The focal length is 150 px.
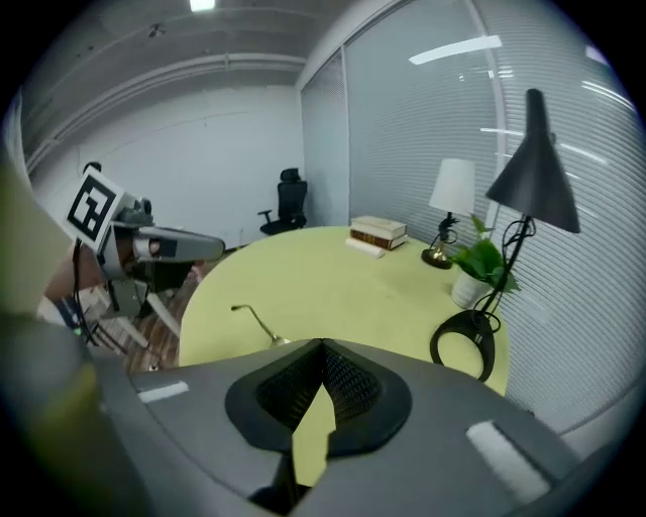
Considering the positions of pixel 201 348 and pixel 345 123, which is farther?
pixel 345 123

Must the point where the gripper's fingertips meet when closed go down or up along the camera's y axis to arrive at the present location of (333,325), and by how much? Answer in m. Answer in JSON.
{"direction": "down", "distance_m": 0.086}

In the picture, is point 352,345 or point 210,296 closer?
point 352,345

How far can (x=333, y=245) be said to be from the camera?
2.215ft

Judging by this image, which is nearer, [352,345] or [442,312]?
[352,345]

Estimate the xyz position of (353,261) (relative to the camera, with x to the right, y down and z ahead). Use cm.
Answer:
(11.1, 0.1, 55.4)

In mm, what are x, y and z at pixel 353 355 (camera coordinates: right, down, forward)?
(18, 57, 82)

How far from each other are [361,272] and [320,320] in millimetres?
231

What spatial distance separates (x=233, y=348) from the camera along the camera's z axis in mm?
254

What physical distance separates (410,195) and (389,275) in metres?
0.65

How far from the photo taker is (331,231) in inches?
33.67

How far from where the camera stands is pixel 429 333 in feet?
0.89

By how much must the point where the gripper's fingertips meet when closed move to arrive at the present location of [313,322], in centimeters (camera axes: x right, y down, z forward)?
(-1.5, 8.3, 21.3)

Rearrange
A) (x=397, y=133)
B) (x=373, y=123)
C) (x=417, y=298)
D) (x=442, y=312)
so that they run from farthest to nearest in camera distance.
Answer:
(x=373, y=123), (x=397, y=133), (x=417, y=298), (x=442, y=312)

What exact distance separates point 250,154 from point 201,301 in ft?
7.49

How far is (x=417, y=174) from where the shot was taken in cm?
73.1

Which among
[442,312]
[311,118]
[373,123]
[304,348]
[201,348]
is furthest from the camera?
[311,118]

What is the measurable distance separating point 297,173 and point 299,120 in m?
0.88

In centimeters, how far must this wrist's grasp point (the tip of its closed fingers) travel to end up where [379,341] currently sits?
22.8

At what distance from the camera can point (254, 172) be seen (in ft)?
6.35

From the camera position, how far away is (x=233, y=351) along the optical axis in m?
0.25

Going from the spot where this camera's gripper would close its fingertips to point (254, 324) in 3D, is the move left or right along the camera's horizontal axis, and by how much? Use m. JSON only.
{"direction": "left", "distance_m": 0.148}

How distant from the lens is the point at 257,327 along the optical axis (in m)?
0.30

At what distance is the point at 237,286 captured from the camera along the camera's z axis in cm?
43.3

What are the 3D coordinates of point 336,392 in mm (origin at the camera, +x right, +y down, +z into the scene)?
(9, 91, 85)

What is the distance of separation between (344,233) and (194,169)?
238.3cm

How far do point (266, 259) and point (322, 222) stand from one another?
1590 mm
